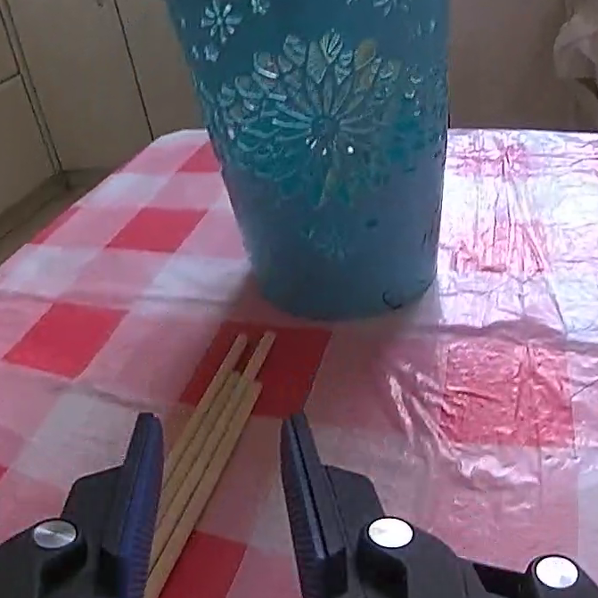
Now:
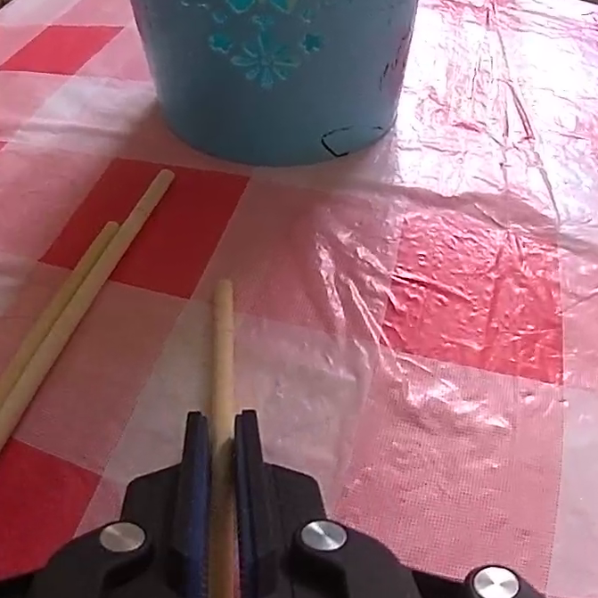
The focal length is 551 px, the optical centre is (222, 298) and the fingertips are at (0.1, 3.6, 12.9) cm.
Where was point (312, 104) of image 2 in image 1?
[373, 270]
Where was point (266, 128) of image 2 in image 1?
[340, 292]
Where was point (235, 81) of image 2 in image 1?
[317, 259]
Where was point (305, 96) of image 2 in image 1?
[368, 265]
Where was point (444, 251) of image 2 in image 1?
[480, 368]
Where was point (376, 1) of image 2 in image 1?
[413, 189]
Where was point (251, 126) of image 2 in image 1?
[330, 292]
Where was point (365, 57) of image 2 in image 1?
[409, 231]
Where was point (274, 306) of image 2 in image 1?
[360, 420]
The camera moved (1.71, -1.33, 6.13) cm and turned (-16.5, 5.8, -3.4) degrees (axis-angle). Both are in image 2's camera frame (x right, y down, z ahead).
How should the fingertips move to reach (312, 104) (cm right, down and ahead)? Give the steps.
Same point in image 1: (373, 270)
Lens distortion: too large to triangulate
Estimated depth: about 17.6 cm
Right of the camera: about 3.0 cm
Down from the camera: about -6.5 cm
From the fingertips = (right, down, depth) - fingertips = (3.0, -6.5, 17.6) - (0.1, 3.6, 12.9) = (2.9, -10.1, 4.7) cm
Between the fingers? no
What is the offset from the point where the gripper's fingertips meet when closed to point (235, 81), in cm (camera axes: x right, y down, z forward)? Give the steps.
Same point in image 1: (317, 259)
Lens distortion: noticeable, but triangulation still works here
Without the rotation = (317, 259) rotated by (16.5, -5.8, 3.4) degrees = (271, 98)
Shift in x = 271 - 235 = 36 px
Pixels from centre = 271 - 222 = 49 px
Depth = (focal length * move right - pixels from centre * move ahead) / shift = (551 * 1.71 - 49 * 6.13) / 36 = (942.21 - 300.37) / 36 = 641.84 / 36 = 17.8 cm
Right of the camera: about 0.4 cm
Down from the camera: about -7.4 cm
From the fingertips = (right, down, depth) - fingertips = (0.4, -7.4, 17.8) - (0.1, 3.6, 12.9) = (0.3, -11.0, 4.9) cm
Between the fingers? no
